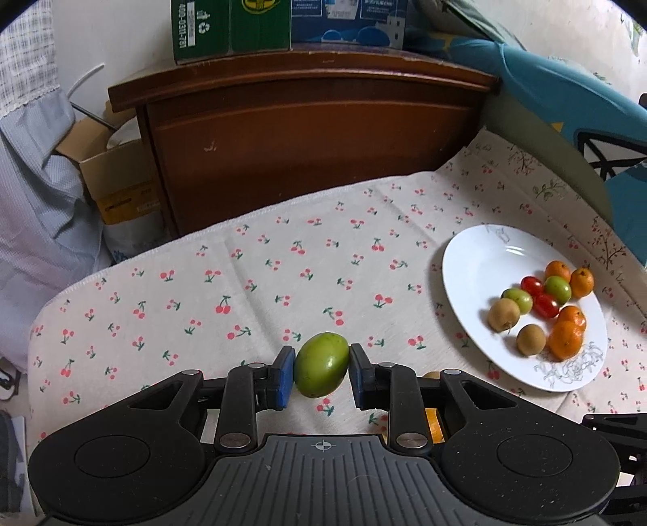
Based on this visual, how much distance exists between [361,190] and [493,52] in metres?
0.316

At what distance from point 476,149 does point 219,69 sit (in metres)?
0.356

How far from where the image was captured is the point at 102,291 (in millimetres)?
228

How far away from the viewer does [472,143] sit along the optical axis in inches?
14.89

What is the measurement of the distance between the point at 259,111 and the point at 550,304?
352 mm

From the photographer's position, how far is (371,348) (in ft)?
0.711

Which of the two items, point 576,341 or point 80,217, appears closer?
point 576,341

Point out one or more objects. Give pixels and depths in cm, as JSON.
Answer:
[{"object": "plate", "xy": [477, 259], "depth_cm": 28.0}]

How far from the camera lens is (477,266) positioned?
0.902 ft

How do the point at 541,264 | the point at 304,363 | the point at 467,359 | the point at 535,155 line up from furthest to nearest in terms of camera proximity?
the point at 535,155 > the point at 541,264 > the point at 467,359 > the point at 304,363

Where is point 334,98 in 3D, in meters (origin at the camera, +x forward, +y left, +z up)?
(0.295, -0.011, 0.203)

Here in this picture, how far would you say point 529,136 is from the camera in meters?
0.309

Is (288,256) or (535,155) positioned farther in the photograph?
(535,155)

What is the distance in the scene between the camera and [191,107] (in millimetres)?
248

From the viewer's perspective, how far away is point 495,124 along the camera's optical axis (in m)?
0.356

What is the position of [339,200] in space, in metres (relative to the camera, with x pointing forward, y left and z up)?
(0.333, -0.016, 0.089)

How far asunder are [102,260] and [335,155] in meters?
0.441

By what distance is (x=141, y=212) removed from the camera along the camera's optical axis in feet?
1.426
